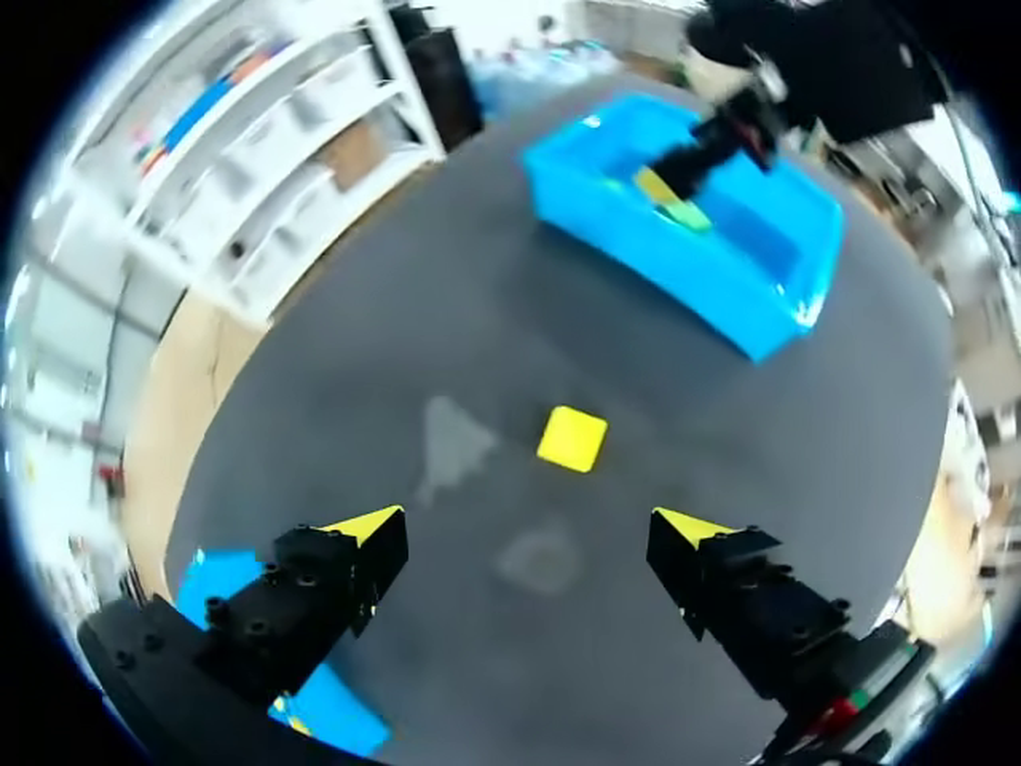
Prompt: In this photo, with respect to the blue bin at 753,275, does the small yellow cube at 571,439 appear left or right?
Response: left

Prompt: Is the width of the small yellow cube at 571,439 over 6 centimetres? (yes/no)
Response: no

Prompt: The blue bin at 753,275 doesn't move. Which direction in the frame, up or down, does the small yellow cube at 571,439 have to travel to reach it?
Response: up

